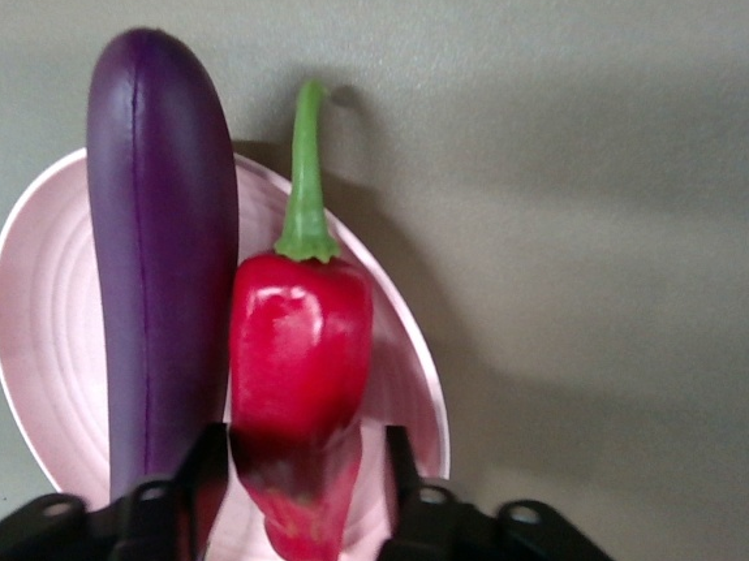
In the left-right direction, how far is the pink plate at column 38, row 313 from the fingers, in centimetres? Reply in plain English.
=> 11.9 centimetres to the left, roughly.
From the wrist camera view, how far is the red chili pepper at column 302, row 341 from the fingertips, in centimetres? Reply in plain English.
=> Distance is 5.9 centimetres.
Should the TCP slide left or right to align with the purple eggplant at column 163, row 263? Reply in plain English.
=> Left!
